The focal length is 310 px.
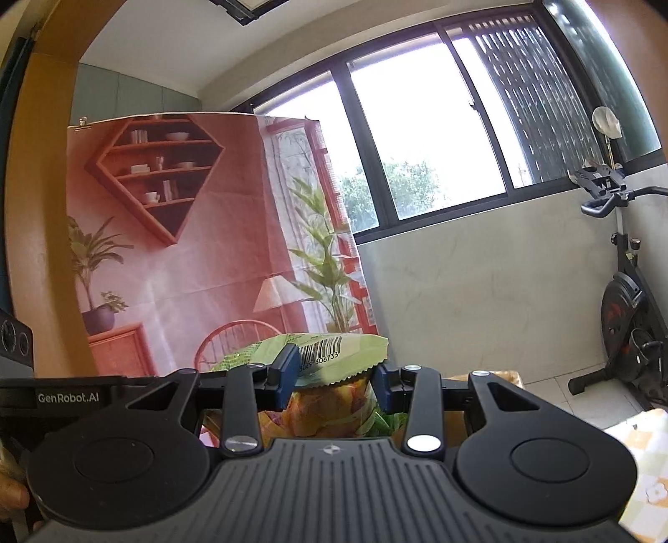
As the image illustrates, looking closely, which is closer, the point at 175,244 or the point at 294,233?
the point at 175,244

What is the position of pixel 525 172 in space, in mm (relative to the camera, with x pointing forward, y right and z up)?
(1440, 1093, 589)

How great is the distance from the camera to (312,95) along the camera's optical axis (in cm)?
188.2

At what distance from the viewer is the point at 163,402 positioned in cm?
7.7

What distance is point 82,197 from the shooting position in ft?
2.629

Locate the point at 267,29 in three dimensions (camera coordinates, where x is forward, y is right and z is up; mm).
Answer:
(1569, -430, 1657)

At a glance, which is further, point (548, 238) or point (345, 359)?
point (548, 238)

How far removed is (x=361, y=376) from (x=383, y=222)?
174.1cm

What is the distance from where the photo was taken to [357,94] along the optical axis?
174.9 cm

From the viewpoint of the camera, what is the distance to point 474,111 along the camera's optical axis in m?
1.501

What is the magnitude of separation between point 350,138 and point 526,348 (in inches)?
63.41

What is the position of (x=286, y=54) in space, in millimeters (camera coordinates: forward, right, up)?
(1697, -303, 1502)

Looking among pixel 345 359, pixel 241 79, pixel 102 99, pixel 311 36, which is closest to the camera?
pixel 345 359

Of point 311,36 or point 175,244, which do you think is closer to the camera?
point 175,244

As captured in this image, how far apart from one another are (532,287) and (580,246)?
1.173 ft

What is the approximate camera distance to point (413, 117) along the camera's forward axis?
1654 mm

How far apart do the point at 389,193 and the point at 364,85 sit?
0.760 meters

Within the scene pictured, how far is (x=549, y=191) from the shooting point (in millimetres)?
1336

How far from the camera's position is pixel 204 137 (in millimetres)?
1114

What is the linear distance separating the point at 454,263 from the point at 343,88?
4.310 feet

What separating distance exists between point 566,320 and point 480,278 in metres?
0.556

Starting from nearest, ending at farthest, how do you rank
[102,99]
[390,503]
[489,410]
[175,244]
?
[390,503] → [489,410] → [175,244] → [102,99]

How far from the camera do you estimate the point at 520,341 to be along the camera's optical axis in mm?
1421
